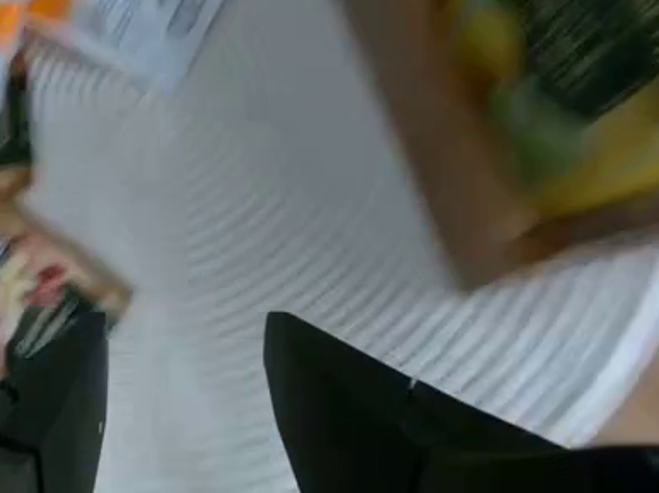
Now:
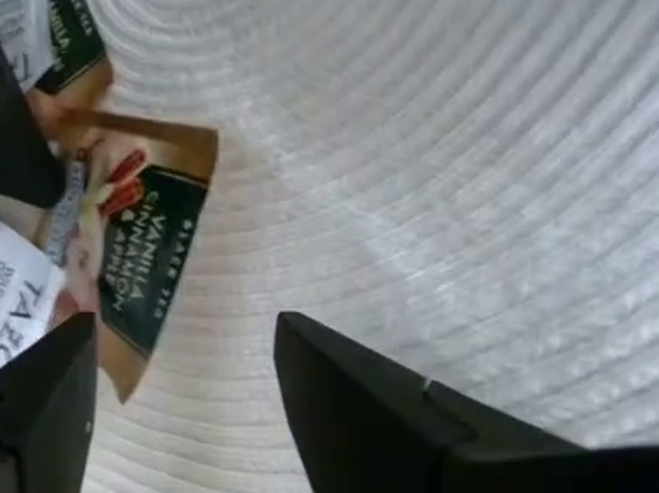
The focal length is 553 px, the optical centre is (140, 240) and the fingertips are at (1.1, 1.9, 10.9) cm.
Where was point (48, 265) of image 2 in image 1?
out of view
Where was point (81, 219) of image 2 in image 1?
out of view
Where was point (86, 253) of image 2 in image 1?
out of view
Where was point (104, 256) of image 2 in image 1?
[16, 333]
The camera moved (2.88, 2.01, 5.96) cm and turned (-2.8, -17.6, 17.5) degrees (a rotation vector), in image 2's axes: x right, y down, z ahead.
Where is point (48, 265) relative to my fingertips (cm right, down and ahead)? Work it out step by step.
Match in image 1: out of view, so can't triangulate
Depth: about 17.9 cm
Right of the camera = (x - centre x) * depth / focal length = (48 - 140) * 17.9 / 553 = -3.0 cm
Down from the camera = (y - centre y) * depth / focal length = (265 - 240) * 17.9 / 553 = 0.8 cm
From the fingertips = (right, down, depth) - fingertips = (-3.0, 0.8, 17.9) - (1.1, 1.9, 10.9) = (-4.1, -1.1, 7.0) cm
Between the fingers? no
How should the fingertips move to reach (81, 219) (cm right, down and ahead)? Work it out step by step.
Match in image 1: out of view, so can't triangulate
Depth: about 16.9 cm
Right of the camera = (x - centre x) * depth / focal length = (81 - 140) * 16.9 / 553 = -1.8 cm
Down from the camera = (y - centre y) * depth / focal length = (219 - 240) * 16.9 / 553 = -0.6 cm
From the fingertips = (right, down, depth) - fingertips = (-1.8, -0.6, 16.9) - (1.1, 1.9, 10.9) = (-2.9, -2.5, 6.0) cm
Between the fingers? no
